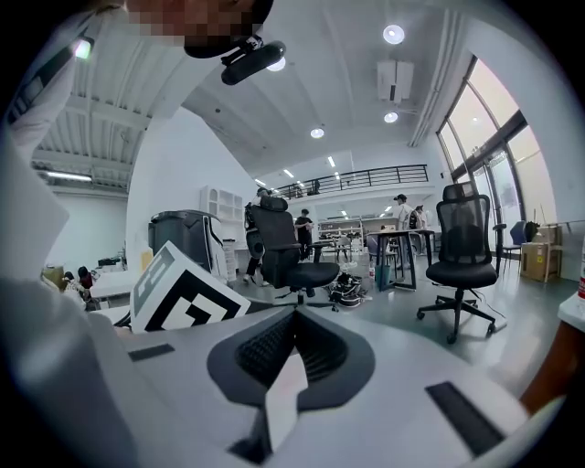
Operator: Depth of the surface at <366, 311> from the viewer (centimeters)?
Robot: 117.4
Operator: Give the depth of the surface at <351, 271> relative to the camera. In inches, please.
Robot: 117.7
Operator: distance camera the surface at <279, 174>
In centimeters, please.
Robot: 736.2
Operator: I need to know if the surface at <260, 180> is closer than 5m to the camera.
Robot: No.
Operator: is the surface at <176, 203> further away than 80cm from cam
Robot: Yes.
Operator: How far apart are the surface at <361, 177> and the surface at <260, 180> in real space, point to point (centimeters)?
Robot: 554.2
